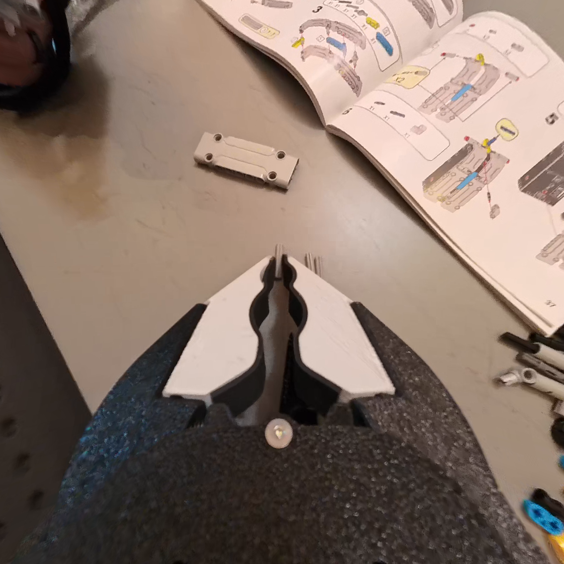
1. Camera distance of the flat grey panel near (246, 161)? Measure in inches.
6.4 in
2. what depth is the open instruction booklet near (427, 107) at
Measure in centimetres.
15.1 cm
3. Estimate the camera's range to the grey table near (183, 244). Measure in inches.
6.5 in
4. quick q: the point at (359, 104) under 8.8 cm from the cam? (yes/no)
No
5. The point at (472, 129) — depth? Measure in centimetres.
14.7 cm
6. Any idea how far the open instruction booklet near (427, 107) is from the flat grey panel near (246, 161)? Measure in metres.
0.121 m
